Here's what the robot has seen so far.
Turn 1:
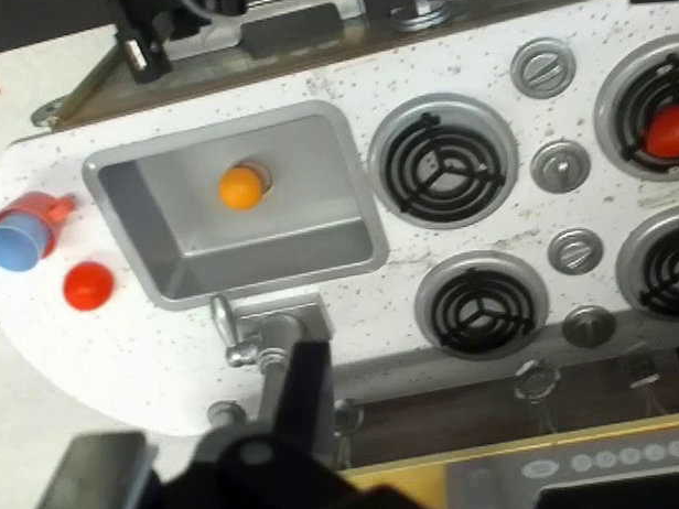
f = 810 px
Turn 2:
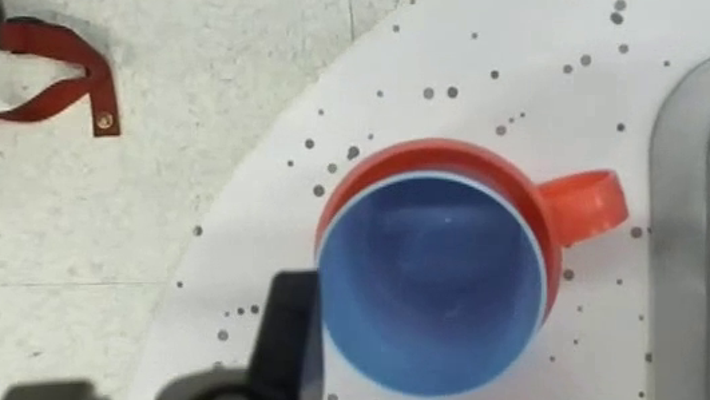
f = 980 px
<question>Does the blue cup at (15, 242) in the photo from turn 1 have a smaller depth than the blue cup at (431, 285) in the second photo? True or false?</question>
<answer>false</answer>
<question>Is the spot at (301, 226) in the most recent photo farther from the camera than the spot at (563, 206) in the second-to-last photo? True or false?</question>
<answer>false</answer>
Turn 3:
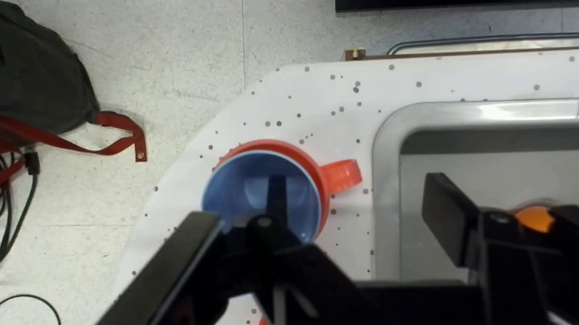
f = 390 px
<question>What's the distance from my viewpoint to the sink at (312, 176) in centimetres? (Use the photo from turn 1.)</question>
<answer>approximately 80.6 centimeters</answer>
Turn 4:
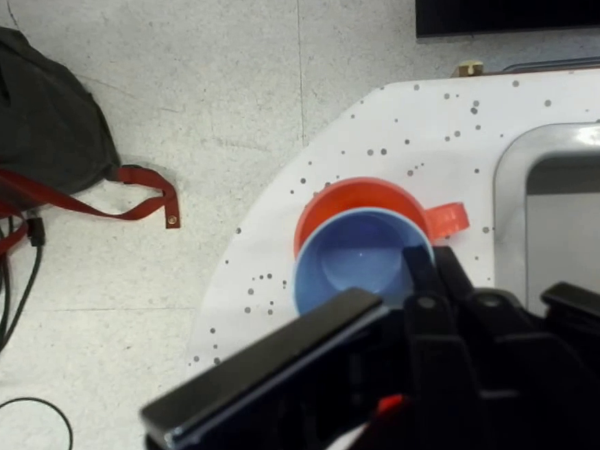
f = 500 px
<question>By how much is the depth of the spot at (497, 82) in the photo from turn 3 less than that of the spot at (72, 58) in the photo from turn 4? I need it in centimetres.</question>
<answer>65.7 centimeters</answer>
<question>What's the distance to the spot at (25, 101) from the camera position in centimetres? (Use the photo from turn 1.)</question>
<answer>approximately 135.0 centimeters</answer>
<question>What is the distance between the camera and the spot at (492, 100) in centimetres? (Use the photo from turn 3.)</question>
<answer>approximately 20.5 centimeters</answer>
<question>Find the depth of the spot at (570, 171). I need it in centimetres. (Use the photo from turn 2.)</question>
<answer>approximately 25.7 centimeters</answer>
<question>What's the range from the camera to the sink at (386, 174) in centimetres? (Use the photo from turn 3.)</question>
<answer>approximately 21.0 centimeters</answer>
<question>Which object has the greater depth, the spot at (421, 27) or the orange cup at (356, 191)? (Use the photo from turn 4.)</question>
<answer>the spot at (421, 27)</answer>
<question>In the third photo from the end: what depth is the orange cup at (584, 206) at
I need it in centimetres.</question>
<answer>approximately 23.1 centimeters</answer>
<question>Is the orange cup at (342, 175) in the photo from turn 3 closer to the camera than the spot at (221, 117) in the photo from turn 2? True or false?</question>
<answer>true</answer>
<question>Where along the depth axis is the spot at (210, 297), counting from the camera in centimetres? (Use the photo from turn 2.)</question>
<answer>approximately 28.3 centimeters</answer>
